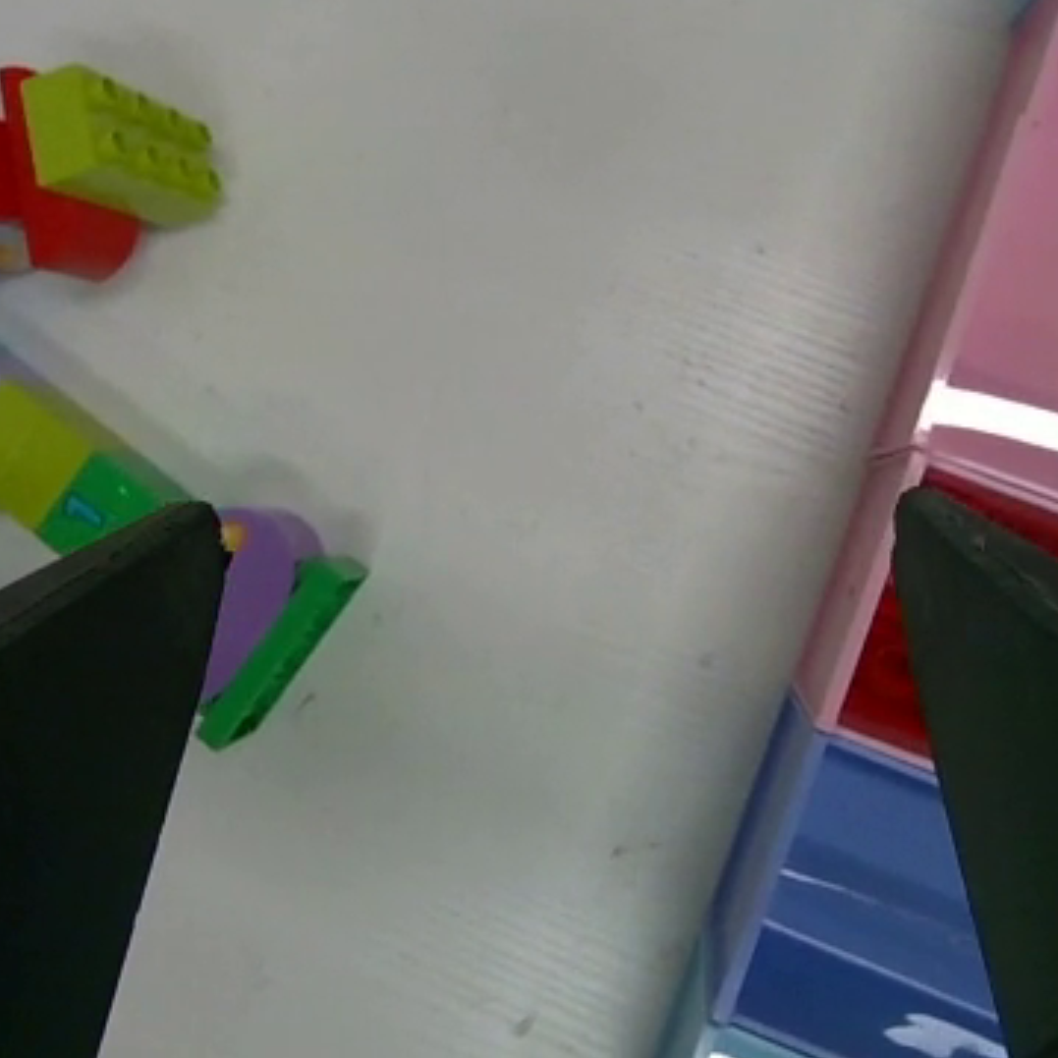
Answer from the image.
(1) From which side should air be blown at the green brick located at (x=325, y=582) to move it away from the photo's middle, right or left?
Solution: Right
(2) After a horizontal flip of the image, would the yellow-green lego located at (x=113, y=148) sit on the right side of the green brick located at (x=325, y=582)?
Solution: Yes
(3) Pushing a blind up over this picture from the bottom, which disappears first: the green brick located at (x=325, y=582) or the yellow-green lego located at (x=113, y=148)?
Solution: The green brick
